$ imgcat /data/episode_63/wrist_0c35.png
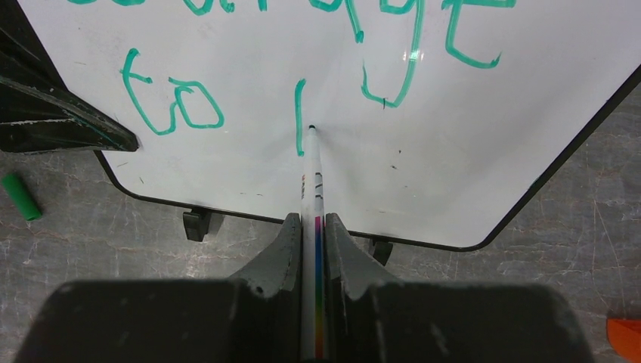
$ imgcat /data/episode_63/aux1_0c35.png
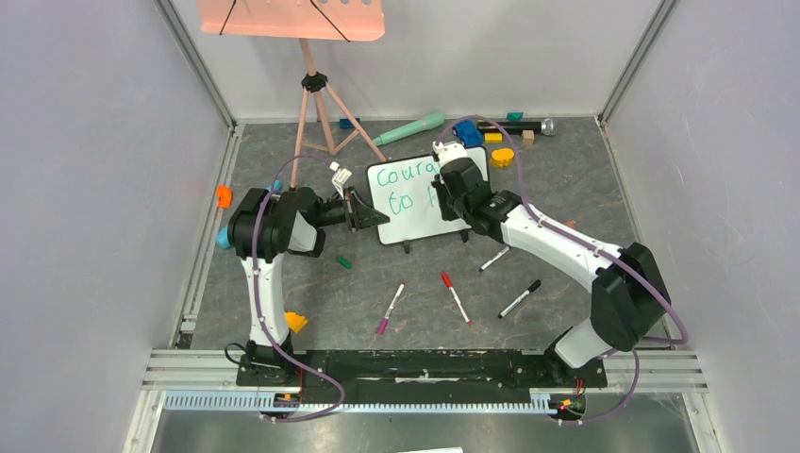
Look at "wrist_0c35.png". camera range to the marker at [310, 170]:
15.9 cm.
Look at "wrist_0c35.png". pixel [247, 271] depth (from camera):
8.3 cm.
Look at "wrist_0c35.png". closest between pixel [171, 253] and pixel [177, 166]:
Pixel [177, 166].
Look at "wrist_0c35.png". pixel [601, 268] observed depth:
28.6 cm.
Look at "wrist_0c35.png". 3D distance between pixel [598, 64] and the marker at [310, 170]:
13.5 cm.
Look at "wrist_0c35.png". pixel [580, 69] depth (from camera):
14.3 cm.
